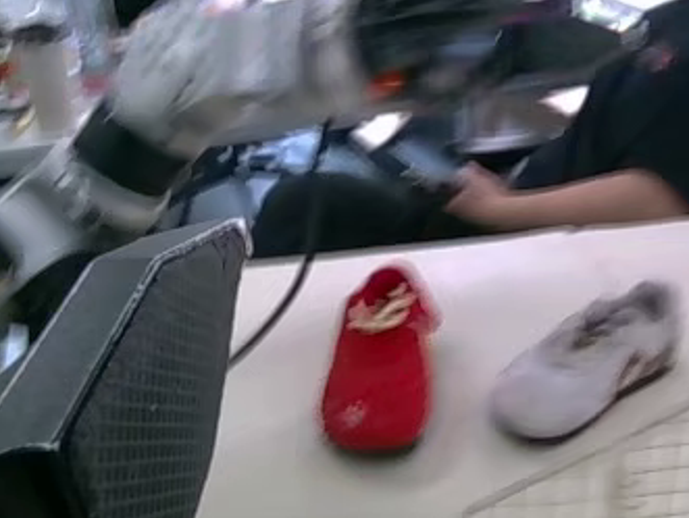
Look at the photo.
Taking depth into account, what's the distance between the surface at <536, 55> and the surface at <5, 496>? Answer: 0.330 m
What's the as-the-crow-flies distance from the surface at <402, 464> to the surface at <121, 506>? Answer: 0.482 m
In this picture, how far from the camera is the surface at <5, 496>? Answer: 0.063 m
